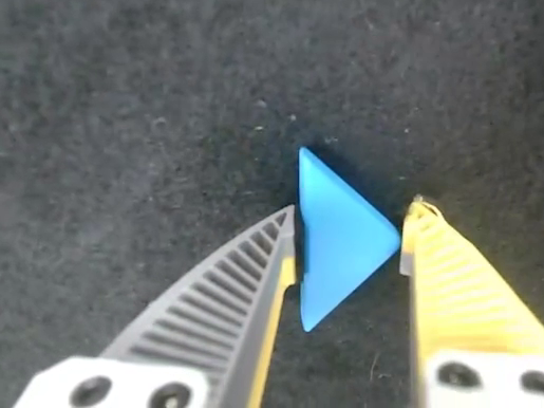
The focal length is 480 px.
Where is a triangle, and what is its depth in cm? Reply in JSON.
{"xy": [340, 237], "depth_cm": 10.9}
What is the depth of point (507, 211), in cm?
11.7
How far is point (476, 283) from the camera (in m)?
0.096
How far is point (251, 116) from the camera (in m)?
0.104
